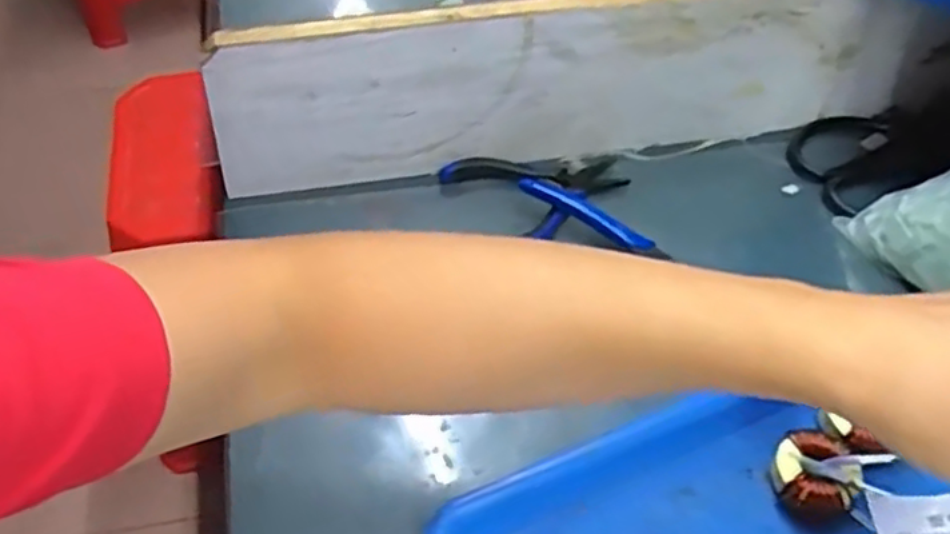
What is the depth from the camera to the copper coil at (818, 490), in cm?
39.2
